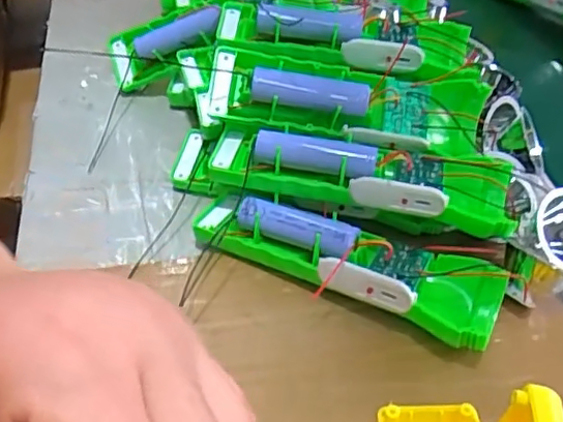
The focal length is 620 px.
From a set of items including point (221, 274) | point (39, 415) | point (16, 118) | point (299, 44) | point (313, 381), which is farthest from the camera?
point (16, 118)

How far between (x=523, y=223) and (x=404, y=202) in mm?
79

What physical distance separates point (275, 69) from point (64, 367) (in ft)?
0.780

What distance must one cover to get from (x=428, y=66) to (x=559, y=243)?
0.433 ft

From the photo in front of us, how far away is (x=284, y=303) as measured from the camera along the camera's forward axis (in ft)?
1.055

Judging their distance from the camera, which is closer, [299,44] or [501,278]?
[501,278]

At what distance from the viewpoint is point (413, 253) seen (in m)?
0.319

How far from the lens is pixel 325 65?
36.2 cm

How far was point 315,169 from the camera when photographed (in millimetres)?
339

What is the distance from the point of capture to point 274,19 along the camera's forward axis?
38.0cm

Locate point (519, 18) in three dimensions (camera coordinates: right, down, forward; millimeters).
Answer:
(240, -195, 627)

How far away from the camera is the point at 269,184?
0.336m

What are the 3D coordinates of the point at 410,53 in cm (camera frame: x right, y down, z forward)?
(7.7, -9.5, 37.4)

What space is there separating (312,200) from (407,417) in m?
0.124

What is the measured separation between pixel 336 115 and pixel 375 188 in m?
0.056

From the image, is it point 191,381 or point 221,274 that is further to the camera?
point 221,274

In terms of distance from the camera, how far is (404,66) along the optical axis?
384 mm

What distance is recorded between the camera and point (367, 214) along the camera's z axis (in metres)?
0.357

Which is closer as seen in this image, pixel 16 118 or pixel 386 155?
pixel 386 155

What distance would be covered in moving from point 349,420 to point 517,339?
10.0cm

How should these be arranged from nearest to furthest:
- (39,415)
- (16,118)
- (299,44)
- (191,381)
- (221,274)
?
(39,415), (191,381), (221,274), (299,44), (16,118)

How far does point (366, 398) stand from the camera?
28.4 centimetres

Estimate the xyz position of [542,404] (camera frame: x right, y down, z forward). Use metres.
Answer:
(0.102, 0.076, 0.243)
